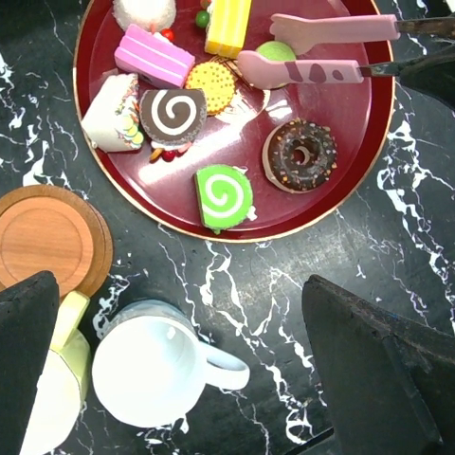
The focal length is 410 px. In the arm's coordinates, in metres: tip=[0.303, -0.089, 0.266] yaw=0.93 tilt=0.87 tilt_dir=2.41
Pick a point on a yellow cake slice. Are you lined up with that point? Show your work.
Yellow cake slice: at (227, 35)
Where the gripper would land if lowered vertically: (154, 246)
Error right in the picture: about 0.064 m
Error up in the picture: about 0.192 m
Picture right, in the arm's axes = (cos(yaw), sin(yaw)) = (cos(0.93), sin(0.93)) = (0.598, 0.802)
Picture up, in the arm's axes = (-sin(yaw), cos(yaw)) = (-0.802, 0.598)
Move = error right * picture right + error up * picture up = 0.064 * (0.598, 0.802) + 0.192 * (-0.802, 0.598) = (-0.116, 0.166) m
Goal = tip + move = (0.303, -0.089) + (-0.116, 0.166) = (0.187, 0.077) m
Distance to move = sqrt((-0.116)^2 + 0.166^2) = 0.203 m
Lined up (within 0.02 m)? 0.203 >= 0.02, so no
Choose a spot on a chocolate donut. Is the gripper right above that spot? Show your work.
Chocolate donut: at (297, 174)
Where the gripper would land if lowered vertically: (154, 246)
Error right in the picture: about 0.129 m
Error up in the picture: about 0.066 m
Picture right, in the arm's axes = (cos(yaw), sin(yaw)) = (cos(0.93), sin(0.93)) = (0.598, 0.802)
Picture up, in the arm's axes = (-sin(yaw), cos(yaw)) = (-0.802, 0.598)
Move = error right * picture right + error up * picture up = 0.129 * (0.598, 0.802) + 0.066 * (-0.802, 0.598) = (0.024, 0.143) m
Goal = tip + move = (0.303, -0.089) + (0.024, 0.143) = (0.327, 0.054) m
Distance to move = sqrt(0.024^2 + 0.143^2) = 0.145 m
Lined up (within 0.02 m)? 0.145 >= 0.02, so no
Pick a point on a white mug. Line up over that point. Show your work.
White mug: at (154, 367)
Where the gripper would land if lowered vertically: (154, 246)
Error right in the picture: about -0.003 m
Error up in the picture: about -0.093 m
Picture right, in the arm's axes = (cos(yaw), sin(yaw)) = (cos(0.93), sin(0.93)) = (0.598, 0.802)
Picture up, in the arm's axes = (-sin(yaw), cos(yaw)) = (-0.802, 0.598)
Move = error right * picture right + error up * picture up = -0.003 * (0.598, 0.802) + (-0.093) * (-0.802, 0.598) = (0.073, -0.058) m
Goal = tip + move = (0.303, -0.089) + (0.073, -0.058) = (0.376, -0.147) m
Distance to move = sqrt(0.073^2 + (-0.058)^2) = 0.093 m
Already lined up (within 0.02 m)? 0.093 >= 0.02, so no
